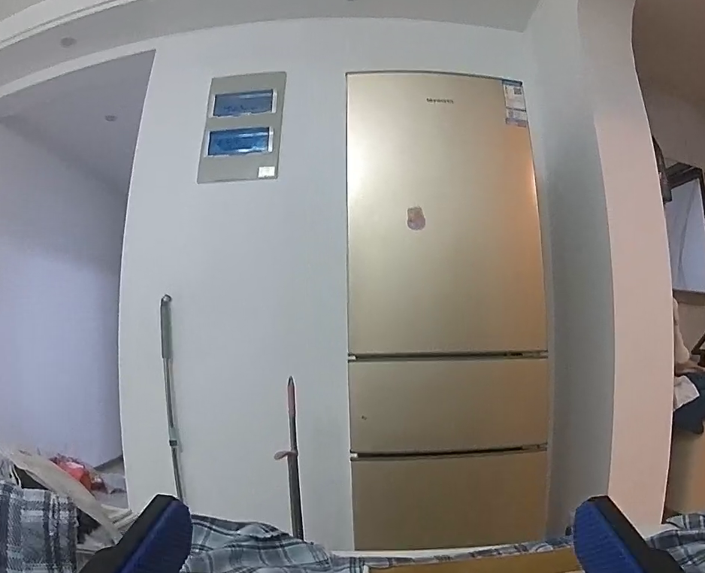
Taking the surface at x=15, y=286 as the reference, how far behind it is the surface at x=99, y=341 in depth?
Answer:
around 0.90m
What depth would a depth sensor at the camera report for the surface at x=73, y=277?
Answer:
around 3.06m
Please compute the straight-line distance between the surface at x=160, y=180 and the surface at x=15, y=286.
Answer:
around 1.61m
How far does the surface at x=160, y=180 lie from the point of view of this shot?
Answer:
around 1.77m
From the camera, how far is the surface at x=259, y=405?
Answer:
around 1.62m
Find the depth of the surface at x=178, y=71.
Answer:
around 1.85m
